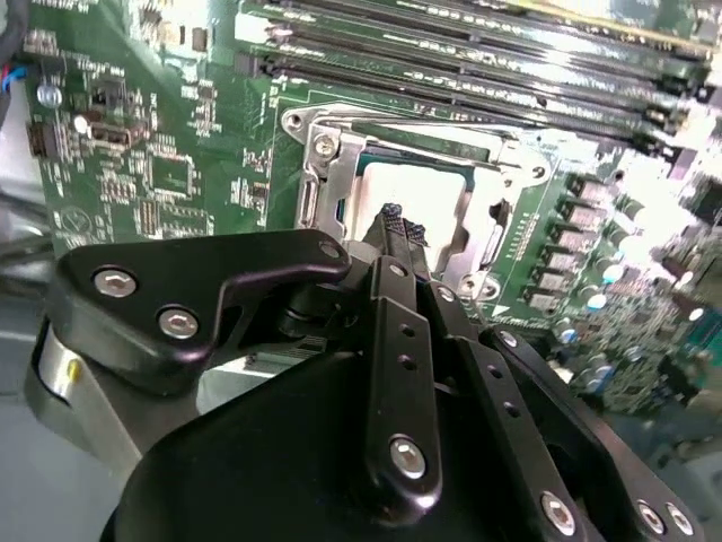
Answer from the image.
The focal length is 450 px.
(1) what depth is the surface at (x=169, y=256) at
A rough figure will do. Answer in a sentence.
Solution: The depth of the surface at (x=169, y=256) is 8 cm.
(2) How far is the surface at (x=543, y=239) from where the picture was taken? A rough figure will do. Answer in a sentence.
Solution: The distance from the camera to the surface at (x=543, y=239) is 19 cm.
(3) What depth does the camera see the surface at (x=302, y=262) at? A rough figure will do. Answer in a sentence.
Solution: The depth of the surface at (x=302, y=262) is 10 cm.
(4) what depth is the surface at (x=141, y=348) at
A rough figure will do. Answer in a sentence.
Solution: The depth of the surface at (x=141, y=348) is 7 cm.
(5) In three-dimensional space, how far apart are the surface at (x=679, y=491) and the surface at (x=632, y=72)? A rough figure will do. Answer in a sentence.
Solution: The surface at (x=679, y=491) and the surface at (x=632, y=72) are 17 cm apart.
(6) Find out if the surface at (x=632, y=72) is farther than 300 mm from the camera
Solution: No.
